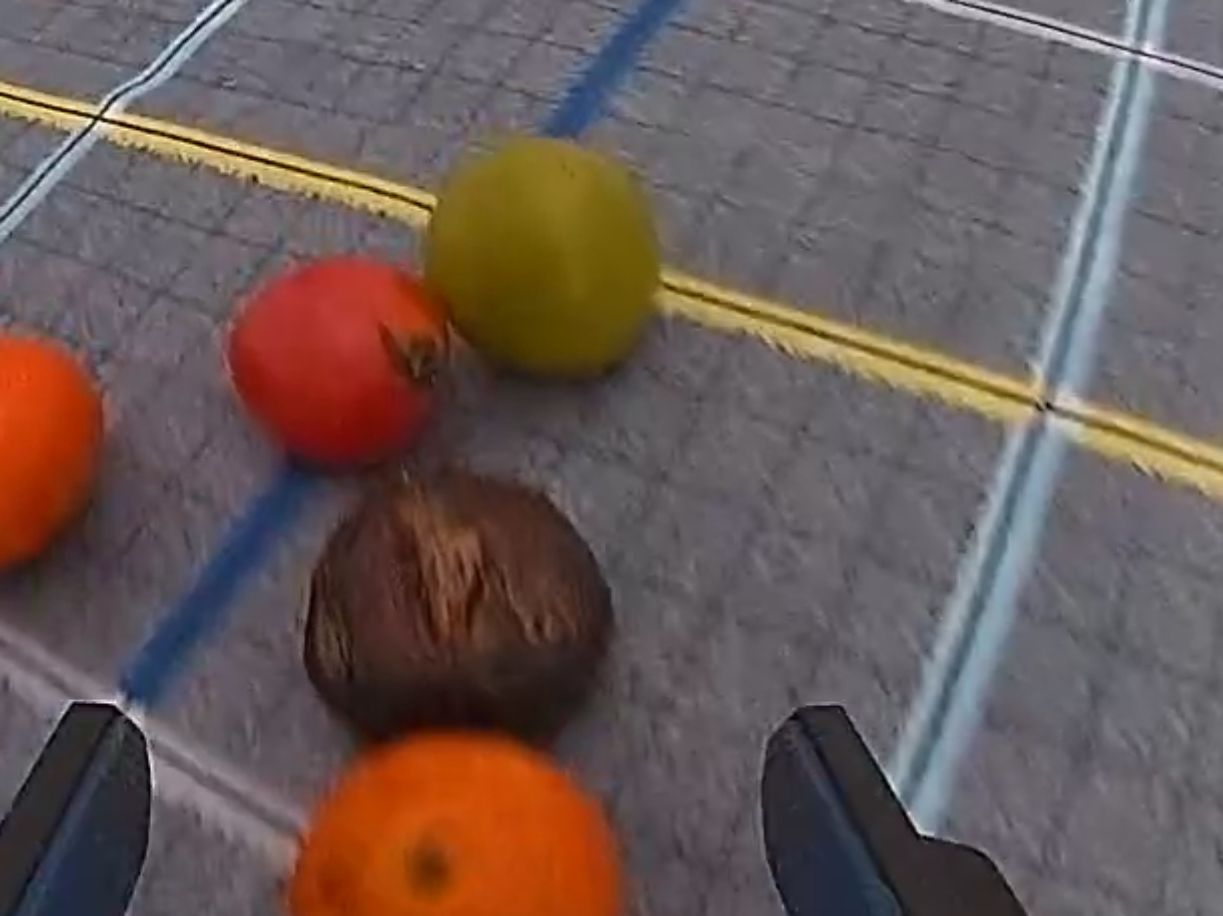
**Question:** If y counts upward from the bottom of the image, does max(y of the red fruit at column 343, row 345, y of the dark brown fruit at column 456, row 608) equal the y of the red fruit at column 343, row 345?
**Answer:** yes

**Question:** Which side should I shove the red fruit at column 343, row 345 from, right or left, so it slides out of the frame across the closer side edge?
**Answer:** right

